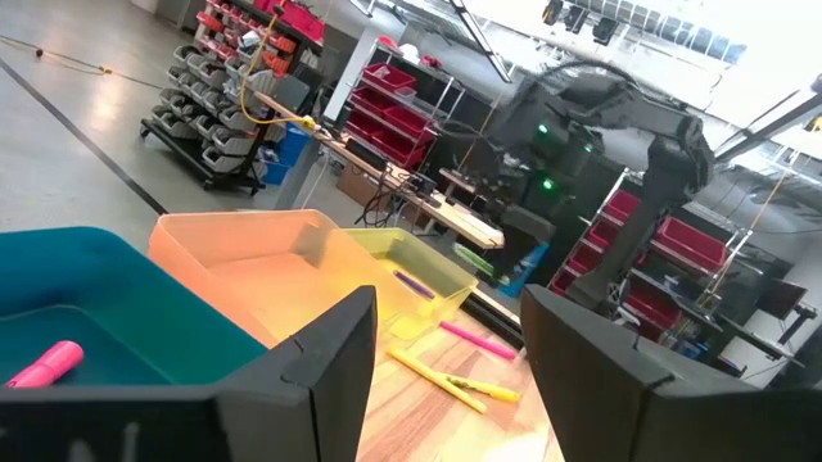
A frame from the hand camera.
| forward distance from the jaw tips along the approach axis to the pink marker seen at column 61, row 358 | 11.7 cm |
| side offset from the jaws to the pink marker seen at column 61, row 358 | 23.1 cm left |
| up-down alignment to the yellow marker seen at column 434, row 377, tool frame | 27.4 cm down |
| fingertip advance needed to reach the yellow marker seen at column 434, row 377 | 31.0 cm |
